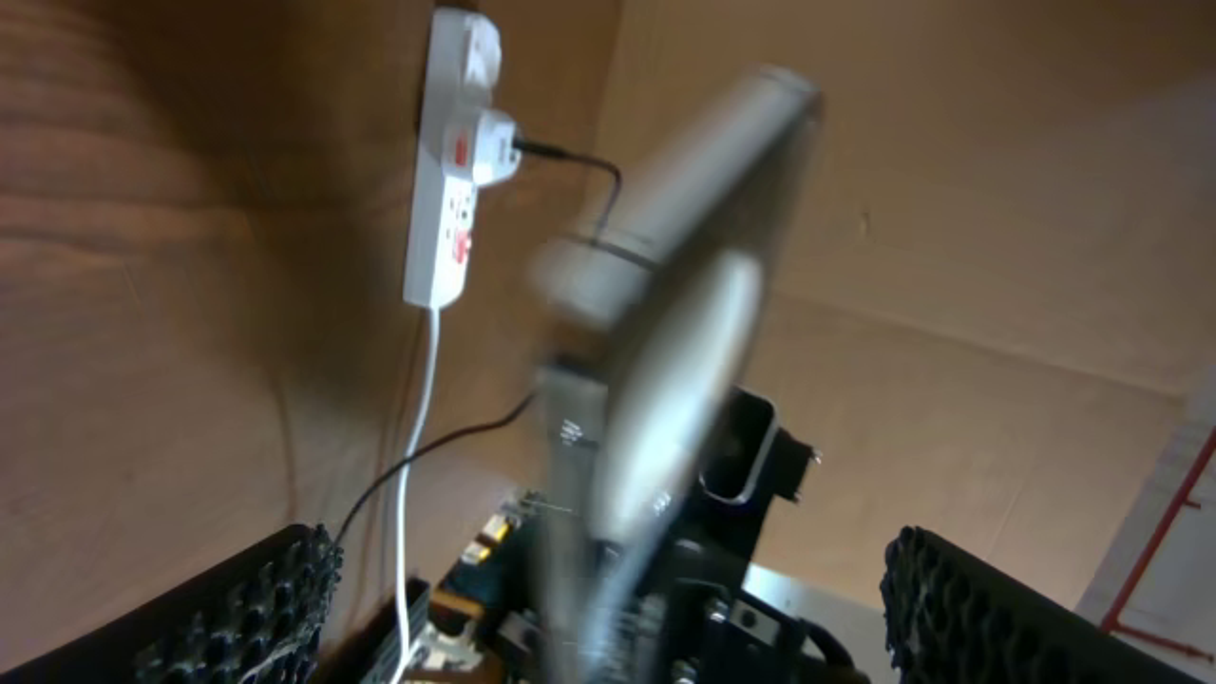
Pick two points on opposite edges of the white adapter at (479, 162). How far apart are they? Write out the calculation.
Real size ≈ 6.9 cm
Edge pixels: (416, 155), (516, 166)
Size in the image = √((516 − 416)² + (166 − 155)²) = 101 px
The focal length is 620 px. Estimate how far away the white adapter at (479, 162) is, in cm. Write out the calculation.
Depth = focal length × real size / size in the image = 620 × 6.9 / 101 = 42.4 cm
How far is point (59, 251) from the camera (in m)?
0.224
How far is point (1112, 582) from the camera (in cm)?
241.7
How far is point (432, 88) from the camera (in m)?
0.412
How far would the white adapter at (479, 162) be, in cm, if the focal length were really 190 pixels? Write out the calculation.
Depth = focal length × real size / size in the image = 190 × 6.9 / 101 = 13.0 cm
